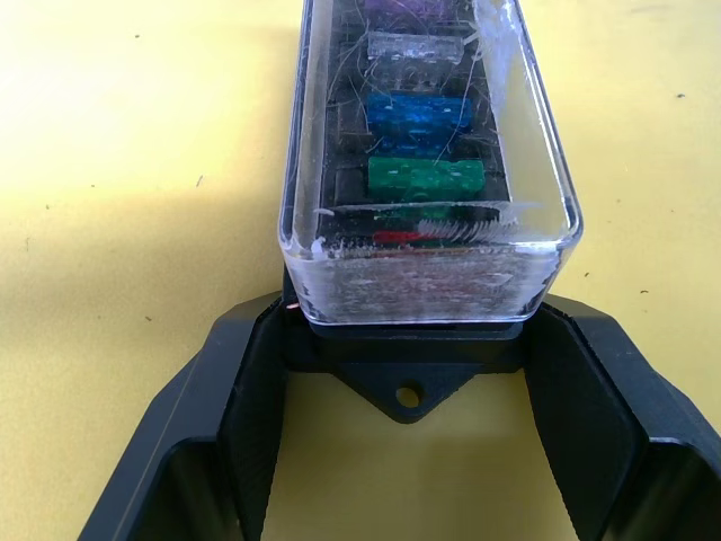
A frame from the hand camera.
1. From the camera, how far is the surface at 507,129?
8.1 centimeters
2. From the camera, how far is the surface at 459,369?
8.3 centimeters
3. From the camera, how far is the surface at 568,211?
6.4 centimeters
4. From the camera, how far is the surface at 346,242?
6.3 centimeters
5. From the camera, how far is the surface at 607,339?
6.8 centimeters
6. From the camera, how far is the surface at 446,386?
8.2 centimeters
